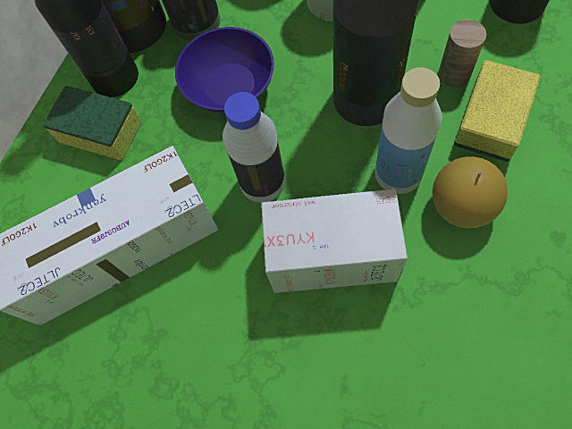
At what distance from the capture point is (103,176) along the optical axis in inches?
24.42

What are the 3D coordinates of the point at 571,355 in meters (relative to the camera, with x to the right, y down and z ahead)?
(0.267, 0.132, 0.508)

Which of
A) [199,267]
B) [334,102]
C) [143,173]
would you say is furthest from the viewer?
[334,102]

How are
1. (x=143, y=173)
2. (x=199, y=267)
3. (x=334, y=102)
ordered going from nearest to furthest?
(x=143, y=173) < (x=199, y=267) < (x=334, y=102)

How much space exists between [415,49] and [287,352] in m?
0.386

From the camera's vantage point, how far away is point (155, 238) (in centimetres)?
52.5

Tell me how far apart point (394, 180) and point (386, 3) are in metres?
0.182

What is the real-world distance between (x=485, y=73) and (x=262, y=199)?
277 mm

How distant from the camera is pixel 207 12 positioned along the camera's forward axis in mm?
650

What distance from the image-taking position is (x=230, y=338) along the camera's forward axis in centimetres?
54.0

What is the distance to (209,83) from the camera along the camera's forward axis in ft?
2.138

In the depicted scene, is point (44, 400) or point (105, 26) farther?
point (105, 26)

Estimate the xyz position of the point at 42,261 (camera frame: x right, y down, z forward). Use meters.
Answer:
(-0.227, 0.044, 0.505)

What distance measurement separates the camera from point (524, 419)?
0.491 meters

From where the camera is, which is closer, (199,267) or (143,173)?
(143,173)

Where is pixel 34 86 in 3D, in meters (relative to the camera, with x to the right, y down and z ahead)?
(-0.487, -0.248, 1.049)

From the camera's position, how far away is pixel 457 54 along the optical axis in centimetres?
57.8

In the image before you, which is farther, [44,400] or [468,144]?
[468,144]

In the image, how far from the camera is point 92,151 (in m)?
0.629

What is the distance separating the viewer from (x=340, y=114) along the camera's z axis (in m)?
0.622

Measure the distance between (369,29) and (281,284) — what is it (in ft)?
0.811

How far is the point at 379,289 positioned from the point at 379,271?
0.046 metres

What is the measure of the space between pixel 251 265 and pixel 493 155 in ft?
0.937
